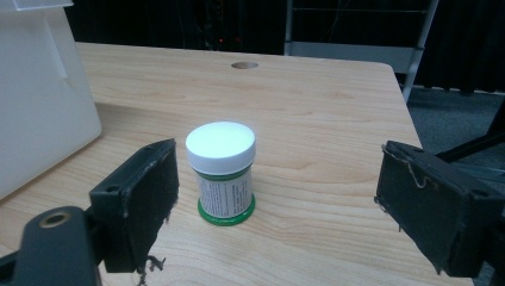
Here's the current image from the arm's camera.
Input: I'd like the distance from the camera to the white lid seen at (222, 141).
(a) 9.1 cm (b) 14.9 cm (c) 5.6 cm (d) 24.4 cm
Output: b
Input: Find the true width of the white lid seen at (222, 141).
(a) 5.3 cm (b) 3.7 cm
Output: b
